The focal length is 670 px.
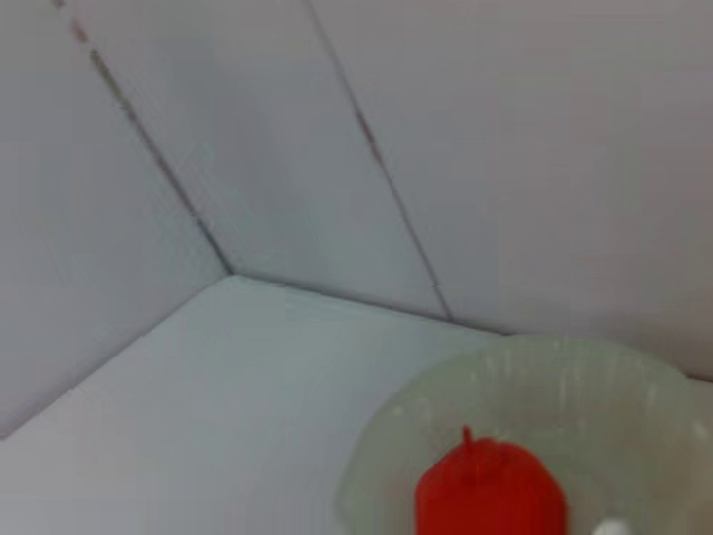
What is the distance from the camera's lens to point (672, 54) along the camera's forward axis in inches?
13.28

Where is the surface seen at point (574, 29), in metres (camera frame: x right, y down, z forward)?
(0.112, -0.128, 0.363)

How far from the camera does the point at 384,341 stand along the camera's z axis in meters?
0.636

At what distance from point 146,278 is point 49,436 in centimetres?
22.2

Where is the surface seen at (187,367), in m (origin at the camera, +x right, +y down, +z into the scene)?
(-0.194, 0.108, 0.746)

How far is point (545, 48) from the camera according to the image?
382 mm

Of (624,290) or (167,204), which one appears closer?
(624,290)

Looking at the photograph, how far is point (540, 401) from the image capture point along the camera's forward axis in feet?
1.458

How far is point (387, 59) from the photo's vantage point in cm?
47.0

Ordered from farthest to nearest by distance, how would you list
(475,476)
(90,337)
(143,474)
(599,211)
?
(90,337), (143,474), (599,211), (475,476)

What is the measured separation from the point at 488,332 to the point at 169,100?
0.414 meters

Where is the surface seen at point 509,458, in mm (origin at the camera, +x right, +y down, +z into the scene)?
(80, 105, 375)

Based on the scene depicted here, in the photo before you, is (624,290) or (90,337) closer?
(624,290)

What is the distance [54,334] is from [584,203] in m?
0.637

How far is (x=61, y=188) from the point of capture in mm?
786

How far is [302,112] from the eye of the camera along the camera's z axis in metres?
0.575

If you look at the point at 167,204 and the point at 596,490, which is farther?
the point at 167,204

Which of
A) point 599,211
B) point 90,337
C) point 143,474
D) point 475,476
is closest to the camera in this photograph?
point 475,476

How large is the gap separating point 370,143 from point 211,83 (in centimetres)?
19.6

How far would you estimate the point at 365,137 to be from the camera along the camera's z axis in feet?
1.774

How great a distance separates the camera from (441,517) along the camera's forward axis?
1.199ft

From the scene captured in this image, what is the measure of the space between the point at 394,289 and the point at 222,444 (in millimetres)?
216

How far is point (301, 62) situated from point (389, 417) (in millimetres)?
283
